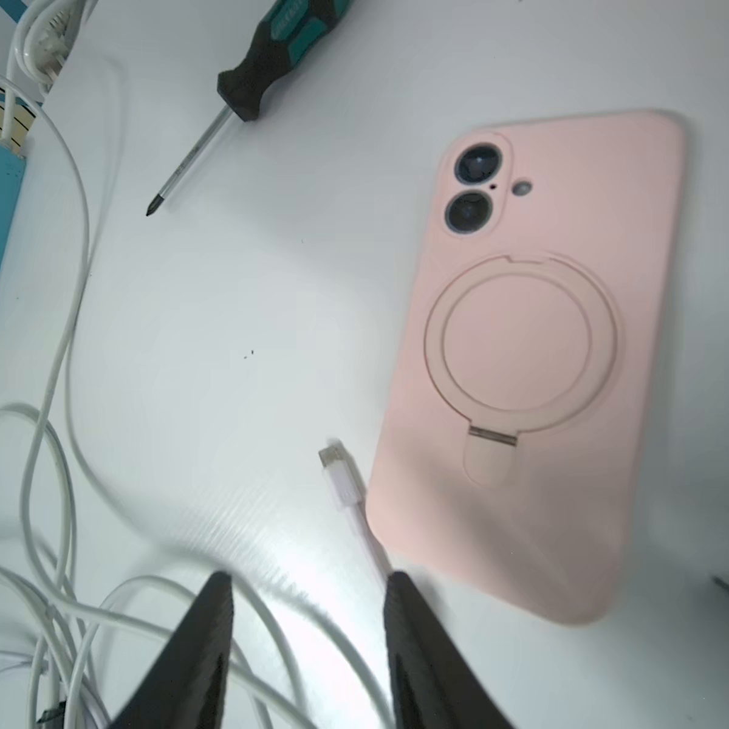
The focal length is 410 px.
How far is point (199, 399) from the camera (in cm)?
21.4
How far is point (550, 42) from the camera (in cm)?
16.0
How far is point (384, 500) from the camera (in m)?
0.150
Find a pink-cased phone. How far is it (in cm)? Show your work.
Location: (508, 451)
Opposite edges: (486, 591), (559, 120)
Size in the image = √((559 - 486)² + (591 - 120)²) = 477 px
True size ≈ 15.5 cm
Distance = focal length · true size / size in the image = 410 · 15.5 / 477 = 13.3 cm
